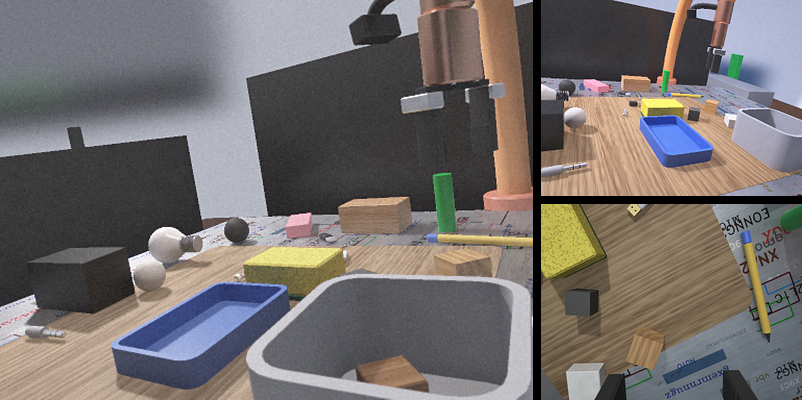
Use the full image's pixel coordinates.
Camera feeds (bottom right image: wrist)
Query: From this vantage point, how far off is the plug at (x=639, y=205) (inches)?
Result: about 8.7 in
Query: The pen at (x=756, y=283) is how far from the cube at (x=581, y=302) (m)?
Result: about 0.205 m
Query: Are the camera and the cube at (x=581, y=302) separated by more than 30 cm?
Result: no
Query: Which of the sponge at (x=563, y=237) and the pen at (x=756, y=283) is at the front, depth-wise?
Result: the sponge
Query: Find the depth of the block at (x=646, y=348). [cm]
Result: about 22.3 cm
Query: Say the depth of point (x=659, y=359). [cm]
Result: about 26.3 cm
